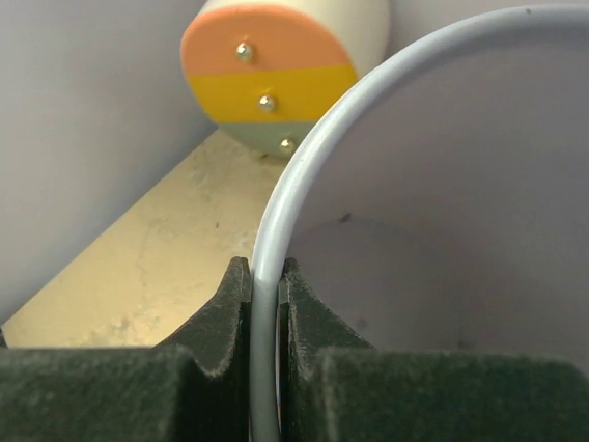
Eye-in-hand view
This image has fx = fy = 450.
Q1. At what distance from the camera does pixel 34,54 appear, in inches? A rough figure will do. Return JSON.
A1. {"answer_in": 22}

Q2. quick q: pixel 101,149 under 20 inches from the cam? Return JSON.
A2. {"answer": false}

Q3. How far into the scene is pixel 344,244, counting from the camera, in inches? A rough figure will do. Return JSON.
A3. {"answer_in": 7}

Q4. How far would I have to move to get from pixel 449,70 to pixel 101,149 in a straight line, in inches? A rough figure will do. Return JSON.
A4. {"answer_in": 25}

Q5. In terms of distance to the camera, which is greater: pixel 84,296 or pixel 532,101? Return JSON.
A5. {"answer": "pixel 84,296"}

